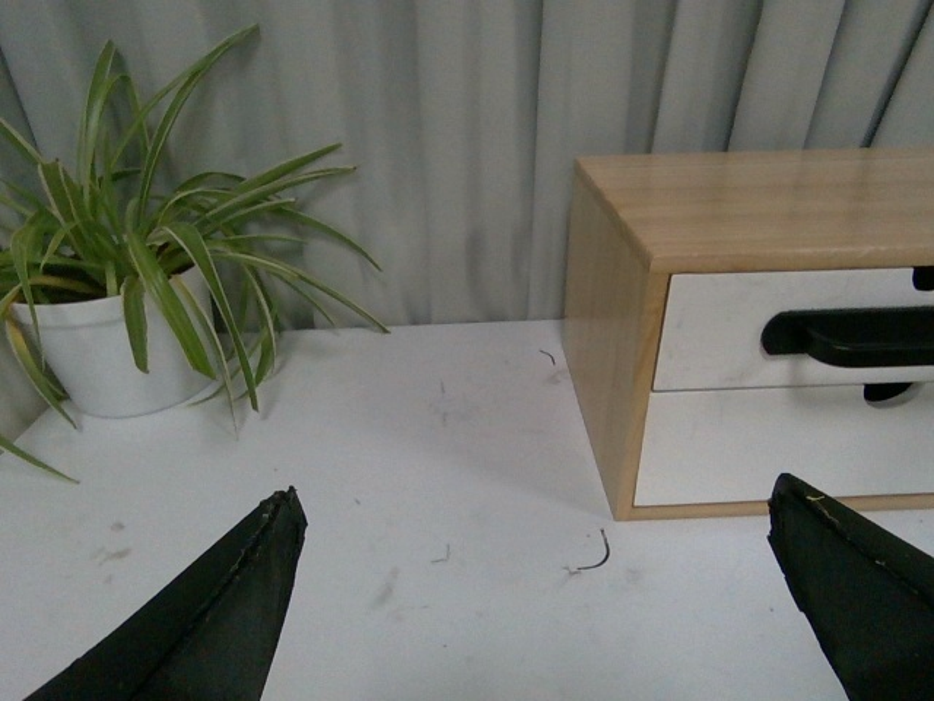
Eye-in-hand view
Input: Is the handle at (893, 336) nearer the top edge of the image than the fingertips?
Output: Yes
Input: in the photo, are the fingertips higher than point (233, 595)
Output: Yes
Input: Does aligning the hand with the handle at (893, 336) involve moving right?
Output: Yes
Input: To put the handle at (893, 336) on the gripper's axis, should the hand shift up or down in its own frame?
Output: Down
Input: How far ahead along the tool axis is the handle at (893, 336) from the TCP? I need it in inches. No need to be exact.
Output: About 8 inches
